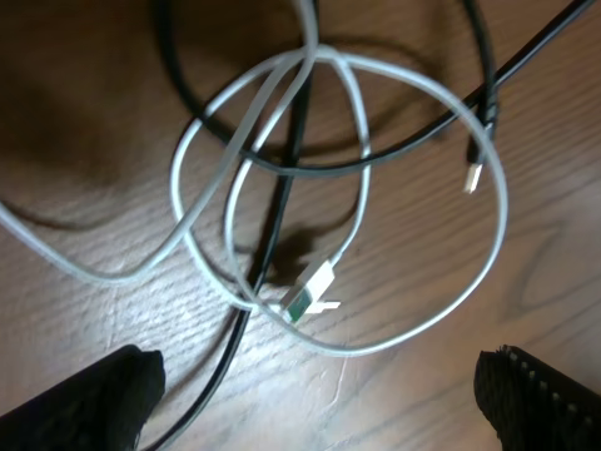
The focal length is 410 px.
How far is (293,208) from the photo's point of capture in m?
0.17

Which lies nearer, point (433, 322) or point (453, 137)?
point (453, 137)

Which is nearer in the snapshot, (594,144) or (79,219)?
(79,219)

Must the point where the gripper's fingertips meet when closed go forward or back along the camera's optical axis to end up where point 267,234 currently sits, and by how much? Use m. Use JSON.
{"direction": "forward", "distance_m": 0.071}

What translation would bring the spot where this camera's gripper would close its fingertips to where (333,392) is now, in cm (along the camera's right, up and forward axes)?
(1.3, -5.1, 11.0)

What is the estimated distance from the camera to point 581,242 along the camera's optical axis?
237 millimetres

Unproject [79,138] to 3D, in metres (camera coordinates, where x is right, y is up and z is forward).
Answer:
(-0.071, 0.028, 0.134)

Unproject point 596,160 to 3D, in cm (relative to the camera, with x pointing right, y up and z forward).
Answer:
(16.7, 3.6, 21.9)

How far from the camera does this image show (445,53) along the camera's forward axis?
0.17m

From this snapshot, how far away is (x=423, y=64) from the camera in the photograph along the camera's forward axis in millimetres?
167

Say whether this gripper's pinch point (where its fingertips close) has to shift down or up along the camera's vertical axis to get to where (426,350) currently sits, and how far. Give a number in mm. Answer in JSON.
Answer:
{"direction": "down", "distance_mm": 34}

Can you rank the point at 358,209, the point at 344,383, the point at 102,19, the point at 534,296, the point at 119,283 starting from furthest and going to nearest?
the point at 534,296, the point at 344,383, the point at 358,209, the point at 119,283, the point at 102,19

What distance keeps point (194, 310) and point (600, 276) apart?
25.4 centimetres

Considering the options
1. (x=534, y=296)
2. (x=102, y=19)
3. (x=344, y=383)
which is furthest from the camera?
(x=534, y=296)

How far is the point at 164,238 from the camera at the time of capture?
0.504ft

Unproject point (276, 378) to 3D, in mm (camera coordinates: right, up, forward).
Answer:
(-11, -72, 190)

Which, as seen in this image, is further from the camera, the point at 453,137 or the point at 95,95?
the point at 453,137

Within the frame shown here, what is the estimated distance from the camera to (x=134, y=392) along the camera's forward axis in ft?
0.30

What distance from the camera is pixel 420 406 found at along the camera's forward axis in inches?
9.08

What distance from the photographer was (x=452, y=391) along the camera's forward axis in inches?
9.33

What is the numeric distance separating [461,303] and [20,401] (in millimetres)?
202

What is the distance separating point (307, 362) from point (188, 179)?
0.10 metres

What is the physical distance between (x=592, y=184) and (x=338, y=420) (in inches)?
7.69

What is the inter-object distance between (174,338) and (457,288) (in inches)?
5.62

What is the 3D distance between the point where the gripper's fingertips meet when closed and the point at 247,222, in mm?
80

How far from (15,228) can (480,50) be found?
189 millimetres

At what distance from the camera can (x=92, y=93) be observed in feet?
0.43
